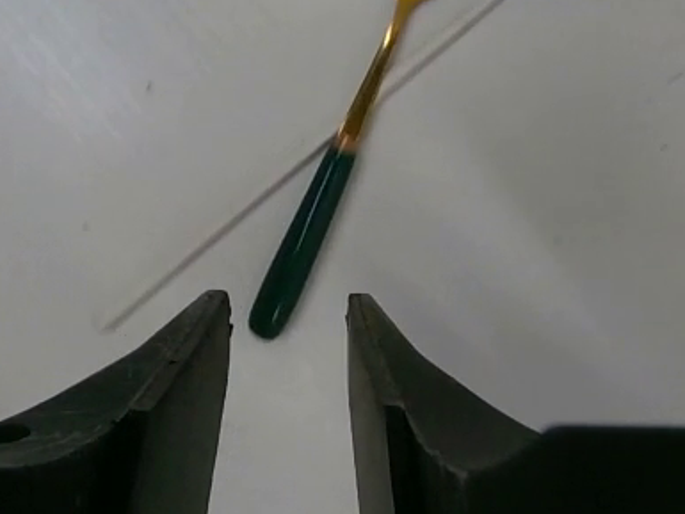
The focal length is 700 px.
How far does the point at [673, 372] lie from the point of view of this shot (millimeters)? 262 millimeters
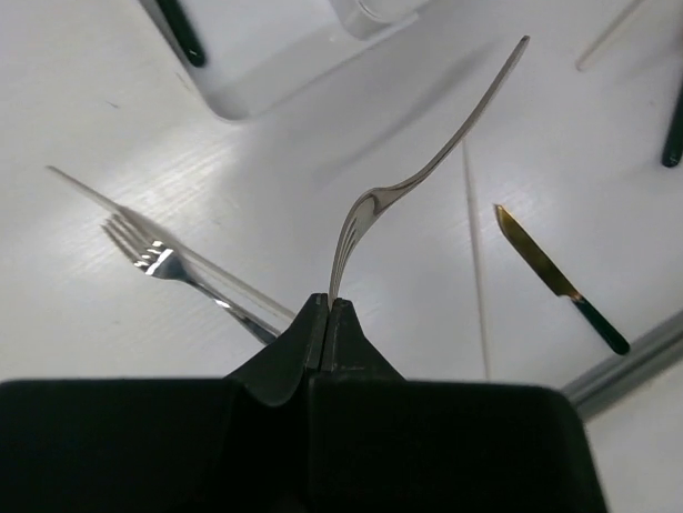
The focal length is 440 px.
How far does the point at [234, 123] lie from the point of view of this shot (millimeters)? 289 millimeters
